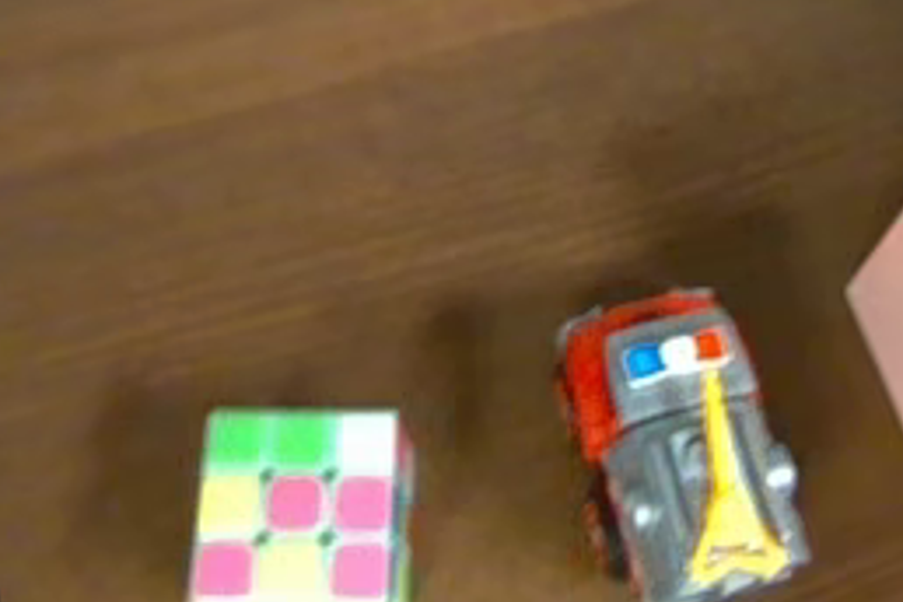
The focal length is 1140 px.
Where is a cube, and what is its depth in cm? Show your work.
Position in the image: (306, 467)
Edge pixels: (197, 516), (407, 516)
Apparent size = 407 - 197 = 210 px
Physical size ≈ 6.1 cm
Distance from the camera = focal length × physical size / apparent size = 1140 × 6.1 / 210 = 33.1 cm
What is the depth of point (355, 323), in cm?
41.3
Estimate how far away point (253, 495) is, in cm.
33.2
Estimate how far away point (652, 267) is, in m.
0.424
